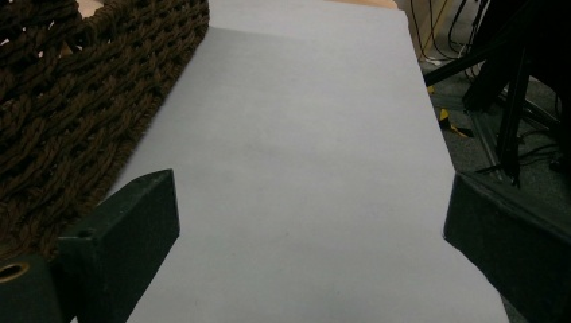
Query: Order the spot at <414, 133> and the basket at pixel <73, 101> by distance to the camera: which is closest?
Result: the basket at pixel <73, 101>
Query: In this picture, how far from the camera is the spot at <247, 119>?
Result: 0.244 metres
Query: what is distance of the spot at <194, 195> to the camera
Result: 0.192 metres
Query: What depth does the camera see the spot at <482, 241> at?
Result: 0.074 metres
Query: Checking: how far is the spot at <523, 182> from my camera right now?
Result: 1.125 metres
